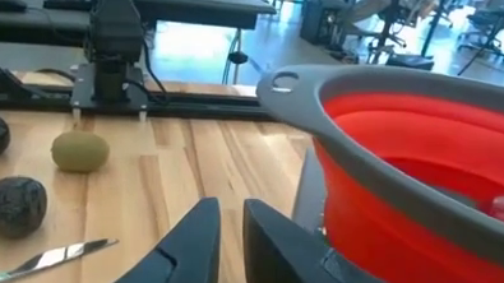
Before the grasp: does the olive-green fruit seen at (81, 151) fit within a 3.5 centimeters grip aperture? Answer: no
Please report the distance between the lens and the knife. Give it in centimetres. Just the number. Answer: 39.1
